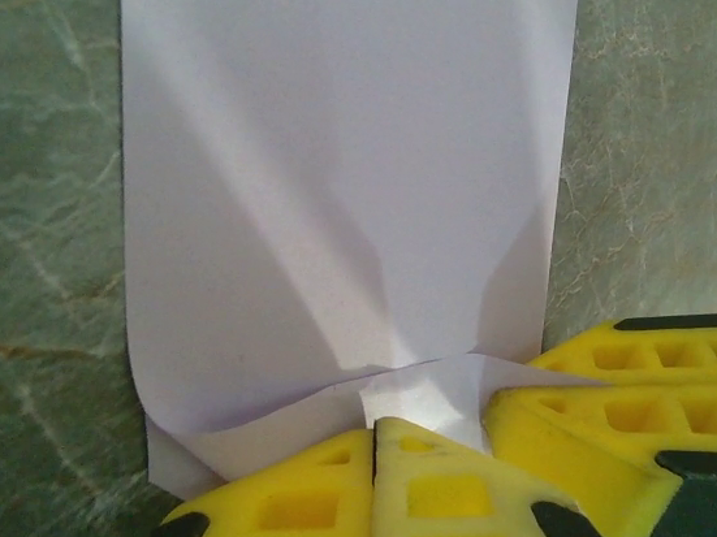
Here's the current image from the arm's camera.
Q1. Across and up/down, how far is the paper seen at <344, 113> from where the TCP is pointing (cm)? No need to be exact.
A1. 1 cm left and 6 cm up

